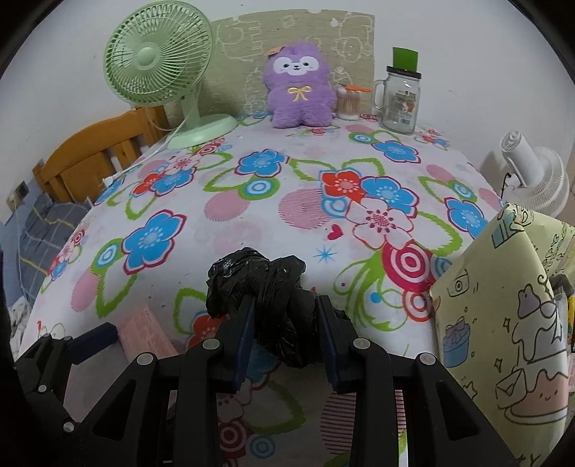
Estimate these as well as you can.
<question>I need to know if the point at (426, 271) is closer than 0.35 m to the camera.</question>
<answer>Yes</answer>
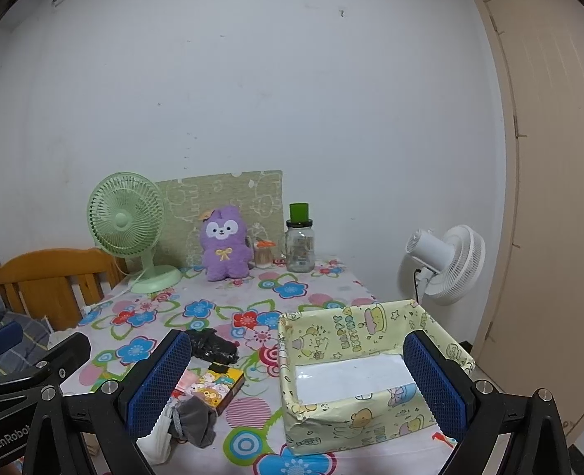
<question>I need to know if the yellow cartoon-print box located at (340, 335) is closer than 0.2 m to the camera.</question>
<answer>No</answer>
